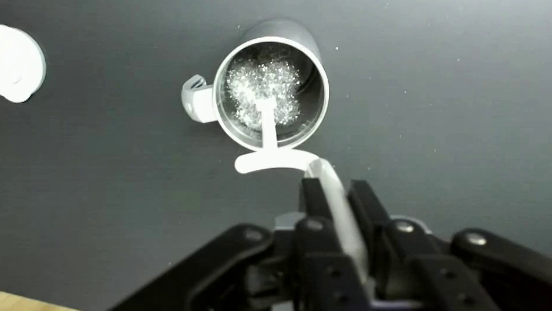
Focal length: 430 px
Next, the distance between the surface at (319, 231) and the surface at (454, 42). 18.4 inches.
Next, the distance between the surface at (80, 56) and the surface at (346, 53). 13.1 inches.
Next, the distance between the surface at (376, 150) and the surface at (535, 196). 8.7 inches.
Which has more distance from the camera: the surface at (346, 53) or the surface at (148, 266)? The surface at (148, 266).
